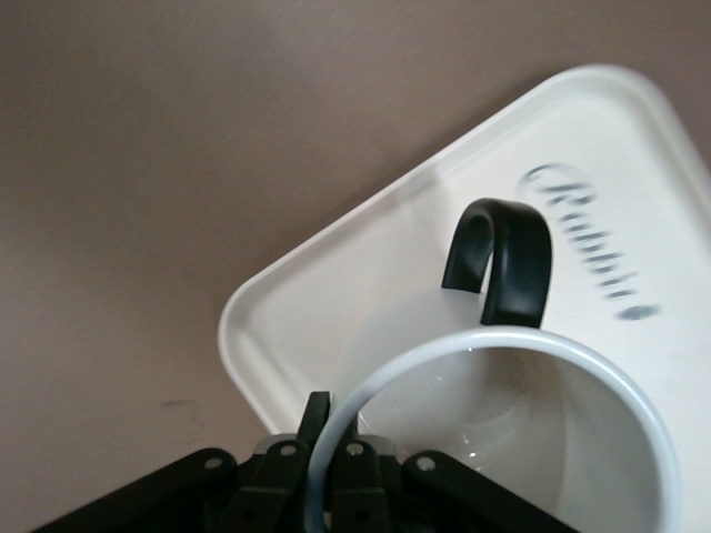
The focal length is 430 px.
Operator: Give the pixel coordinates of the handle. It may not be in the frame, in which case answer "not visible".
Robot: [506, 268]
Operator: What depth would a depth sensor at the camera report for the tray near [334, 301]? It may not be in the frame, in which case answer "not visible".
Robot: 8.0 inches
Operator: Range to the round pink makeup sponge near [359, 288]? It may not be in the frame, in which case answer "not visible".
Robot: not visible
